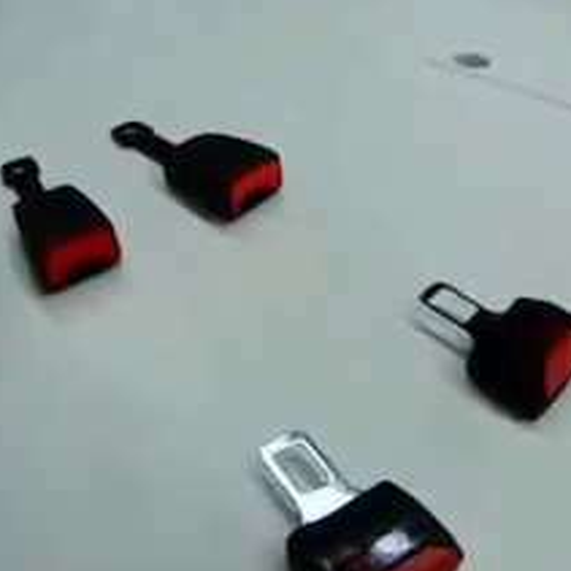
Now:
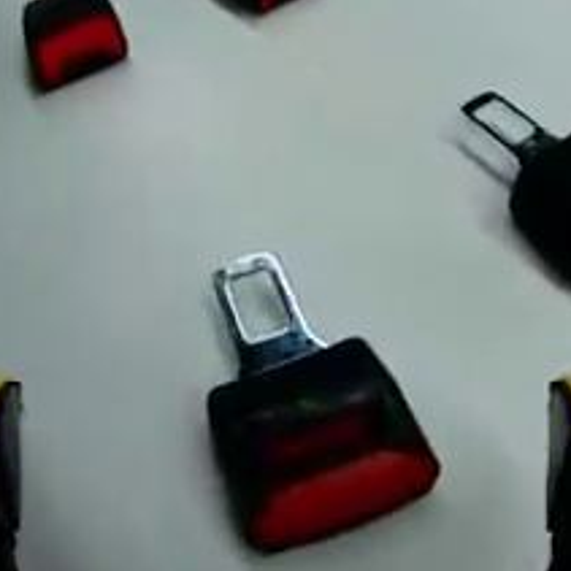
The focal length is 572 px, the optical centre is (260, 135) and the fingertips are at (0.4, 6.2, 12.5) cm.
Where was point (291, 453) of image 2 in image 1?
[365, 563]
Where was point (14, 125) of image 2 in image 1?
[29, 328]
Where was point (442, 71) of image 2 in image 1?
[392, 264]
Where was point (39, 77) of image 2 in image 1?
[43, 280]
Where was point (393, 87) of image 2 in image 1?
[353, 283]
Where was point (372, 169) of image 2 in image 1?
[354, 353]
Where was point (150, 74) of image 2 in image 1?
[141, 278]
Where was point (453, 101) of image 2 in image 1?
[410, 293]
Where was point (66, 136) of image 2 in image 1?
[81, 339]
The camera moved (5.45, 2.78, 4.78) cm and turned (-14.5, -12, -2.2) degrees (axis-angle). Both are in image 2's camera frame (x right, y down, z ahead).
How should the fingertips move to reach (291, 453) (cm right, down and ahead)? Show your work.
In image 1: (365, 563)
Lens distortion: too large to triangulate
Estimated depth ≈ 11.6 cm
Right of the camera ≈ 0.7 cm
Down from the camera ≈ 7.2 cm
From the fingertips = (right, down, depth) − fingertips = (0.7, 7.2, 11.6) − (0.4, 6.2, 12.5) = (0.3, 1.0, -0.9) cm
If I closed now, would that point be between the fingertips? maybe
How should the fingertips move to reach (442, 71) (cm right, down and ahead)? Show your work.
In image 1: (392, 264)
Lens distortion: small
With the camera's turn undone = (392, 264) rotated by (14.5, 12, 2.2) degrees = (519, 128)
Disparity in x = 519 − 442 = 77 px
Pixels from centre = 519 − 260 = 259 px
Depth = (focal length × move right − pixels from centre × move ahead) ÷ disparity = (572 × 5.45 − 259 × 4.78) ÷ 77 = (3117.4 − 1238.02) ÷ 77 = 1879.38 ÷ 77 = 24.4 cm
Right of the camera ≈ 8.1 cm
Down from the camera ≈ -2.9 cm
From the fingertips = (right, down, depth) − fingertips = (8.1, -2.9, 24.4) − (0.4, 6.2, 12.5) = (7.7, -9.1, 11.9) cm
If I closed now, would that point be between the fingertips? no
